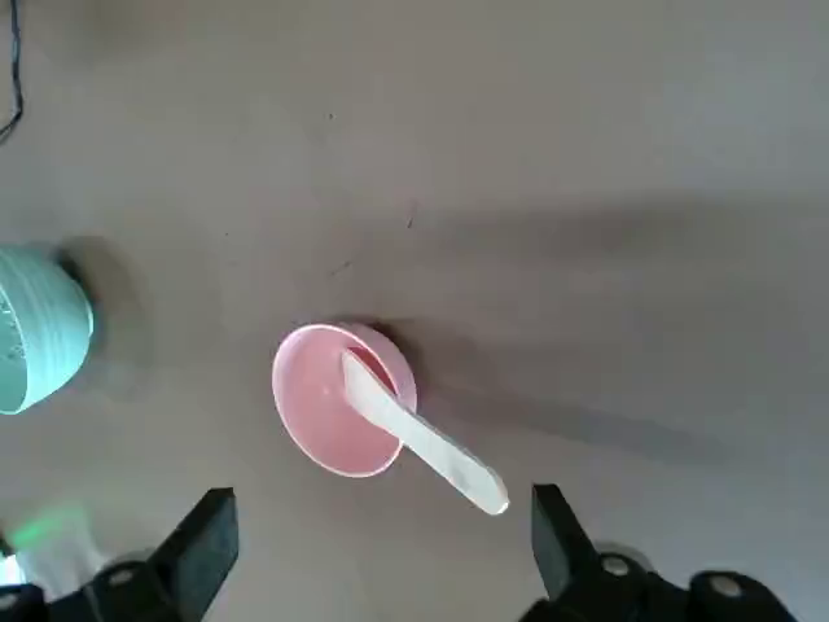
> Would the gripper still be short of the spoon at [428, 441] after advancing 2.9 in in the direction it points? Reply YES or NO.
YES
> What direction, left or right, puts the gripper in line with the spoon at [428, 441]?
Right
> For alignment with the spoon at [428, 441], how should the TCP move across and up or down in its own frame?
0.6 in right, 1.6 in down
